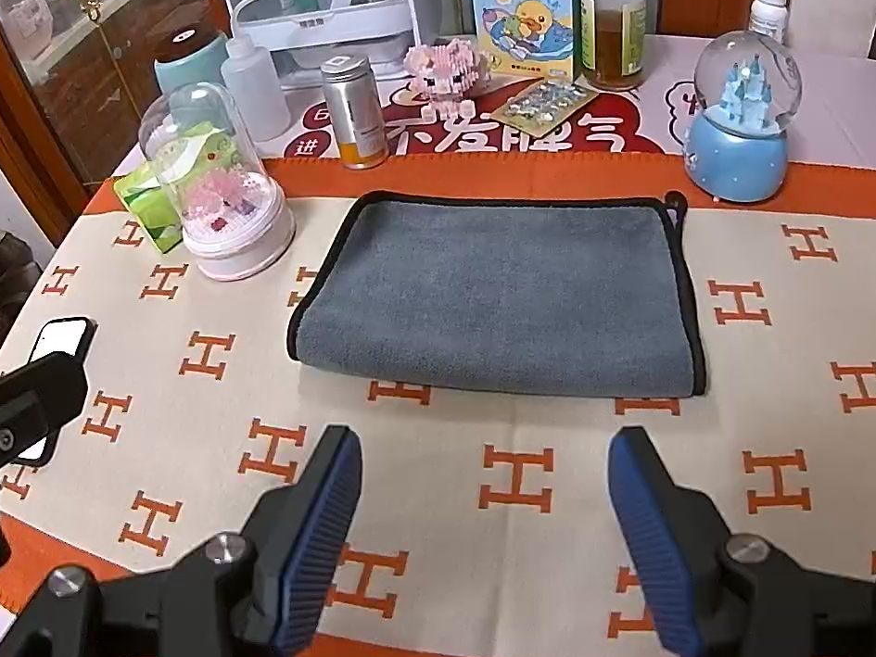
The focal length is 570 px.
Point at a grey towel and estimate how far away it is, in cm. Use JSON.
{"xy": [562, 298], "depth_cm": 42.6}
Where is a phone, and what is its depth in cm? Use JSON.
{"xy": [67, 336], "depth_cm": 44.8}
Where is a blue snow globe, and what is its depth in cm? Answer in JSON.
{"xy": [747, 81], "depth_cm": 42.5}
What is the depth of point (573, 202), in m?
0.491
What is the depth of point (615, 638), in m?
0.276
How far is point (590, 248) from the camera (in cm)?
45.6
